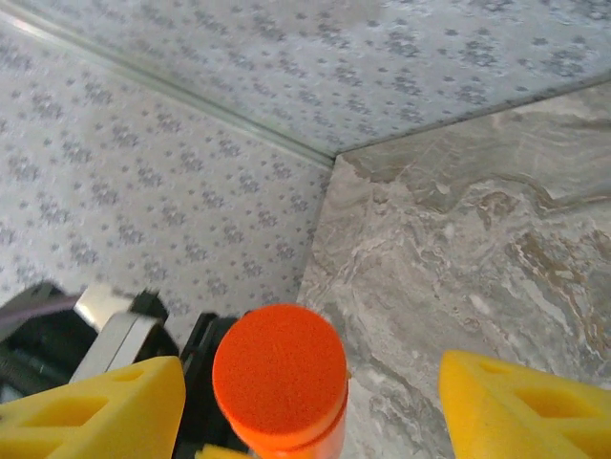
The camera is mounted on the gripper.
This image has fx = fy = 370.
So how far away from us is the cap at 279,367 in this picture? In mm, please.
140
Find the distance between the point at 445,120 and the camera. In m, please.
0.583
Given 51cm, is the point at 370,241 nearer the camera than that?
no
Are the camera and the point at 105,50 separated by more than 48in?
no
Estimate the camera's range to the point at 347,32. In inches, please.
17.6
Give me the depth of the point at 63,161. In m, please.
0.664
